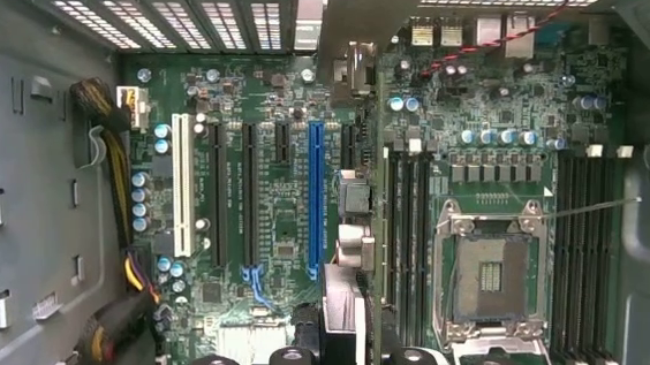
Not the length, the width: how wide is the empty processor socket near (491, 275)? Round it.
about 0.05 meters
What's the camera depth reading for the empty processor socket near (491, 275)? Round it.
about 0.30 meters
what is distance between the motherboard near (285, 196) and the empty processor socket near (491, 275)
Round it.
about 0.15 meters
